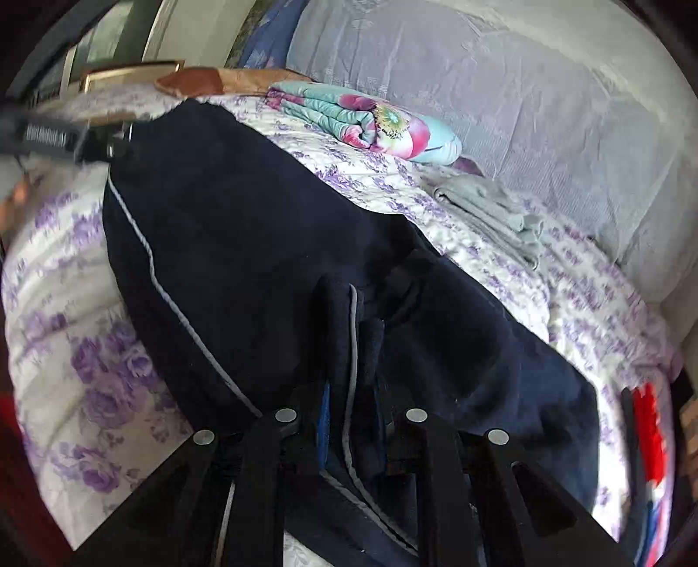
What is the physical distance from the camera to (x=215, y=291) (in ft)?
0.385

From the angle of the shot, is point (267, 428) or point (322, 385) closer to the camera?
point (267, 428)

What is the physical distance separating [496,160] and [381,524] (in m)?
0.892

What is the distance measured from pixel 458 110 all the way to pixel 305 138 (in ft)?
1.891

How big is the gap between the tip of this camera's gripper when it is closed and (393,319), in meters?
0.044

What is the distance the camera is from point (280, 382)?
102mm

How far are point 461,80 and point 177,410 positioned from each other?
98.4cm

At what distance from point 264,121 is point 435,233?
39.0 centimetres

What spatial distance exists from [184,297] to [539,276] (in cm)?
54.5

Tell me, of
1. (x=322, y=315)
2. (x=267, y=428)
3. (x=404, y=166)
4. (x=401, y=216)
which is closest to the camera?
(x=267, y=428)

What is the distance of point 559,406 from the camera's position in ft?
0.414

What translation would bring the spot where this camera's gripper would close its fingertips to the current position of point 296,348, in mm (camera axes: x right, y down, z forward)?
(-25, -14, -13)

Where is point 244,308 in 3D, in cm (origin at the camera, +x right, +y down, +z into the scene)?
(-5.0, 0.5, 12.0)

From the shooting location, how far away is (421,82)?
662 millimetres

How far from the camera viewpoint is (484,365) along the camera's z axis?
0.135m

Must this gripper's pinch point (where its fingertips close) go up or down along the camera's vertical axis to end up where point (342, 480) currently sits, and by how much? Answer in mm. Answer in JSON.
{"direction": "down", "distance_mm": 30}

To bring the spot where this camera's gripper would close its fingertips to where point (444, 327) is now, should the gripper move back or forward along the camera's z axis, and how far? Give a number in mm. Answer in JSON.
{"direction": "forward", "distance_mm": 23}

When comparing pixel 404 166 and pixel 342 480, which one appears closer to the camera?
pixel 342 480

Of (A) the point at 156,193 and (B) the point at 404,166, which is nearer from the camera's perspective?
(A) the point at 156,193

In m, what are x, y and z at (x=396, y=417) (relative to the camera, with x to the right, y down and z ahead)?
(0.014, 0.036, 0.076)

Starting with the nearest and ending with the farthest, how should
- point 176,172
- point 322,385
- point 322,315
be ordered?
point 322,385 → point 322,315 → point 176,172

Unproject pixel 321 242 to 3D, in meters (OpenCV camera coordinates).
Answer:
(-0.020, -0.038, 0.183)

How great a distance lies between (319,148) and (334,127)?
171mm

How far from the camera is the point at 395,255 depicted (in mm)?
211

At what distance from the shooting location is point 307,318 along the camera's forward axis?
130 mm

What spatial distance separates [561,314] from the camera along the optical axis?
0.329 meters

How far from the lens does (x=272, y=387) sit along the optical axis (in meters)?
0.099
